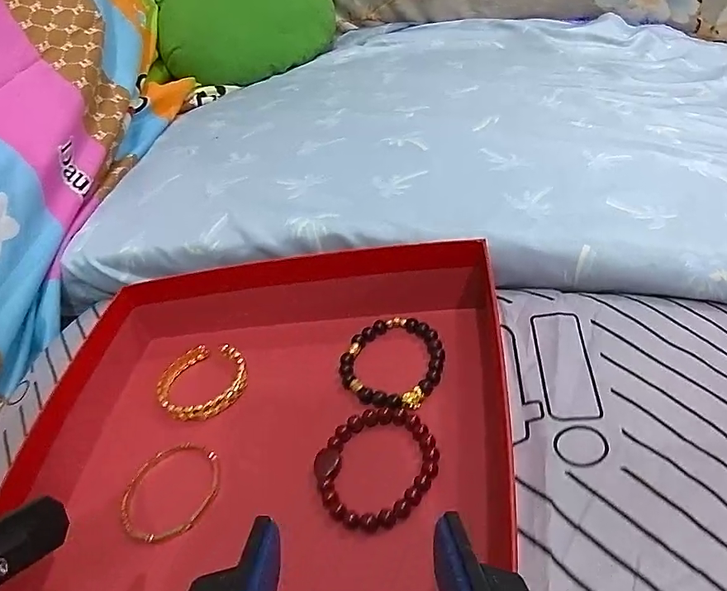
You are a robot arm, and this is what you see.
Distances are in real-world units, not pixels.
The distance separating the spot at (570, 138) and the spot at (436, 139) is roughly 0.120 m.
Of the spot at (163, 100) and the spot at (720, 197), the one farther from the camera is the spot at (163, 100).
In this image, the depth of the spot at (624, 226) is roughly 0.301 m.
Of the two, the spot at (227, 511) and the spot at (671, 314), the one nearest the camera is the spot at (227, 511).
